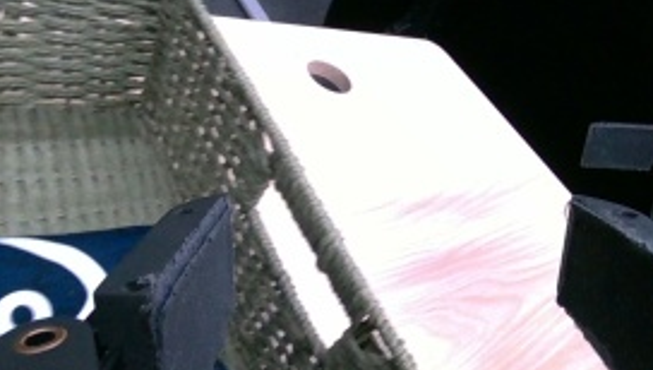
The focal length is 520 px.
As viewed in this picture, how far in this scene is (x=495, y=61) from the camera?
152.4cm

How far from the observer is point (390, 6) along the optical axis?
171.5 centimetres

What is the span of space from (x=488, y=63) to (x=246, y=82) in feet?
4.68

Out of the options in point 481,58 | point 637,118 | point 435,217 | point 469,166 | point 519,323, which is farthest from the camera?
point 481,58

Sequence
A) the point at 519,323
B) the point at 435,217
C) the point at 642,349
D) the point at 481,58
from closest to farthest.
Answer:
1. the point at 642,349
2. the point at 519,323
3. the point at 435,217
4. the point at 481,58

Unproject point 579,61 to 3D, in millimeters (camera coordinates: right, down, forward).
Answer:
(659, -321, 1324)

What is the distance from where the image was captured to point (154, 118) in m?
0.36

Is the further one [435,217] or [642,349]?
[435,217]

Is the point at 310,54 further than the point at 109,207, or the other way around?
the point at 310,54

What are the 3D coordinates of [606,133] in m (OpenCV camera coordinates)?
(0.153, -0.028, 0.278)

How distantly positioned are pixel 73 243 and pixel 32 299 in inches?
1.21

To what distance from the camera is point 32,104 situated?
33.7cm

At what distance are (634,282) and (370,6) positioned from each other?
5.714ft

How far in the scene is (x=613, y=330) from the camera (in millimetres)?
86

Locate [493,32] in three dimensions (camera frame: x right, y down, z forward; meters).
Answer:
(0.498, -0.454, 1.536)

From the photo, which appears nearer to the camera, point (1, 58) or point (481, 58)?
point (1, 58)

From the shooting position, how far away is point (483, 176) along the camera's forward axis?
0.54 metres

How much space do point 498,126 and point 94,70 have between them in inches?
18.35

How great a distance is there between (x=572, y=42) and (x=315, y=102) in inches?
43.96

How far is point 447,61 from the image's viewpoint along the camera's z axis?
0.69m

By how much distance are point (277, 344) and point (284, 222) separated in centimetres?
12.4

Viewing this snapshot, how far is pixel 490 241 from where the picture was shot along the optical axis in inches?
18.42

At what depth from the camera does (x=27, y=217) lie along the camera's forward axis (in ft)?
0.94
